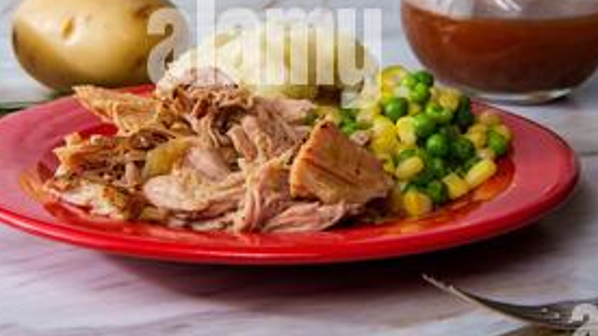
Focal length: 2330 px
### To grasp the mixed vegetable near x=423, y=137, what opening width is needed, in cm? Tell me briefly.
Around 6.8 cm across.

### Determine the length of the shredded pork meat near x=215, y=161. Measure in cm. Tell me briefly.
close to 13.2 cm

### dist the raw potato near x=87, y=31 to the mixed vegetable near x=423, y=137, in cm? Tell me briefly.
24.5 cm or so.

